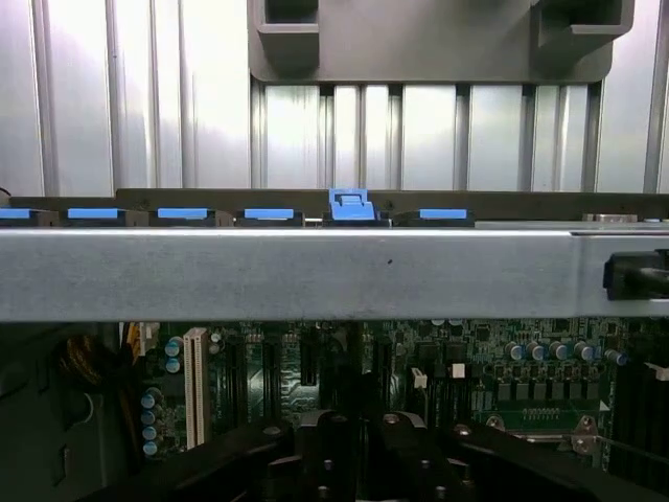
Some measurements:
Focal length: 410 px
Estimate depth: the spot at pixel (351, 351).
approx. 23.5 centimeters
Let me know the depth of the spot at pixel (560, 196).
approx. 23.3 centimeters
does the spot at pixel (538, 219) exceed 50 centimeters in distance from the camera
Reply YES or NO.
NO
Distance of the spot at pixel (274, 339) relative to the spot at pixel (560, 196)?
approx. 18.2 centimeters
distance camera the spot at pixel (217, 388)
approx. 23.6 centimeters
